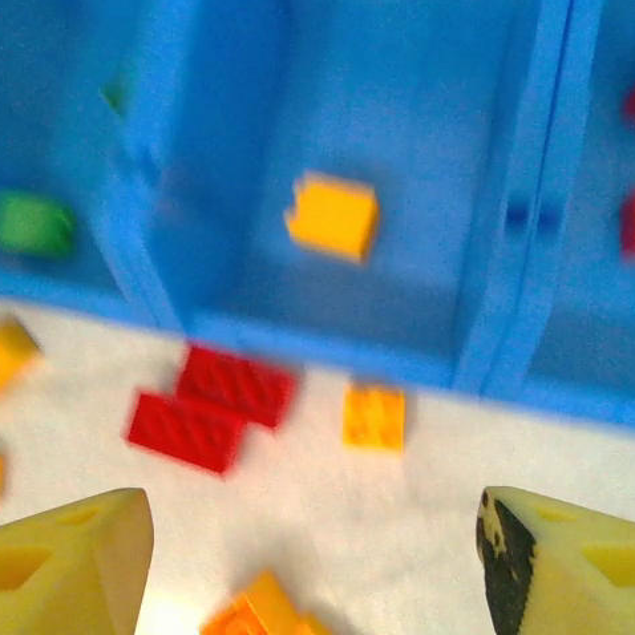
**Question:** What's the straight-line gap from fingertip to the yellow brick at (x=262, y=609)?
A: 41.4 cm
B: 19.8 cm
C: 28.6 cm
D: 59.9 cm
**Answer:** B: 19.8 cm

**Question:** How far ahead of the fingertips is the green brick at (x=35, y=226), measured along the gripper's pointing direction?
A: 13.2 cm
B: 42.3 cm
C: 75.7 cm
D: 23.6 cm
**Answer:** D: 23.6 cm

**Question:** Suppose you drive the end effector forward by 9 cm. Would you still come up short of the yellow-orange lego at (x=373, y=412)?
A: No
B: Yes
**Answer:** B: Yes

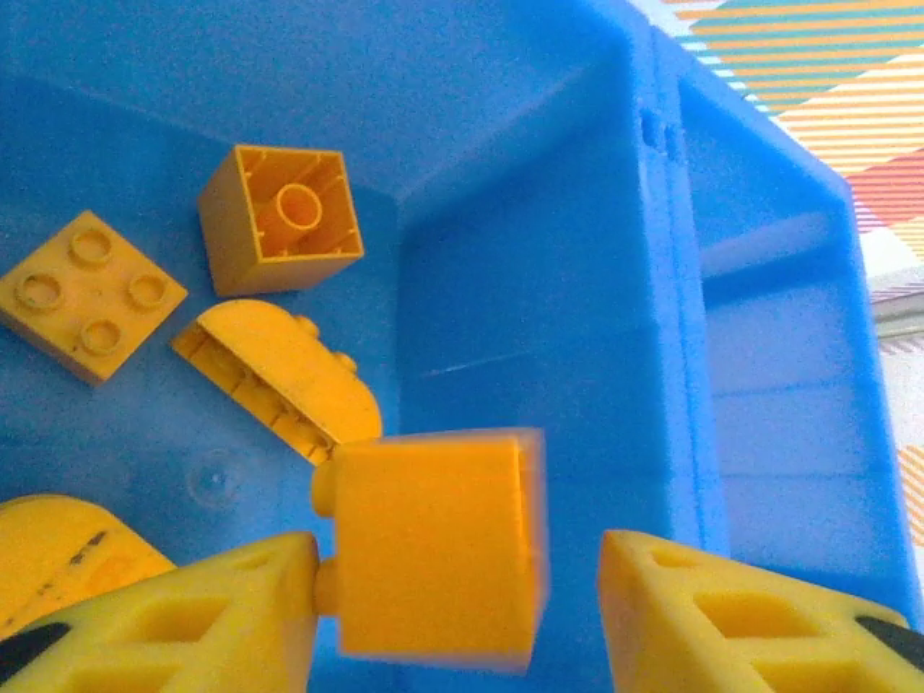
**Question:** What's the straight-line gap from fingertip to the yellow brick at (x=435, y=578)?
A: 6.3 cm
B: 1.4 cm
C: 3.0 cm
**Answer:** B: 1.4 cm

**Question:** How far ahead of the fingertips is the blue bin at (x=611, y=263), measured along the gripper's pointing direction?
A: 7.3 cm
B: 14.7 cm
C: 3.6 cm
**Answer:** A: 7.3 cm

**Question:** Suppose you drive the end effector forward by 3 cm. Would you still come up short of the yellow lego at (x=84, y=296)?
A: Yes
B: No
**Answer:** A: Yes

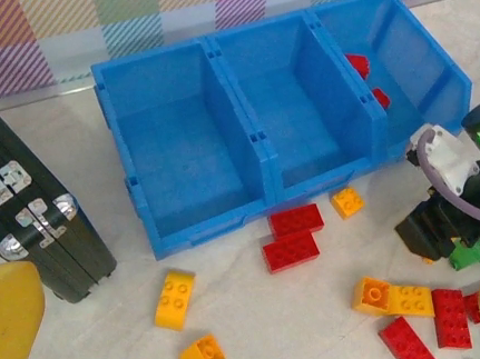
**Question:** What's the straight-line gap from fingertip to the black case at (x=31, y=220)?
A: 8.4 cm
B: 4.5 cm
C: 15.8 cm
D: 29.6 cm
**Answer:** D: 29.6 cm

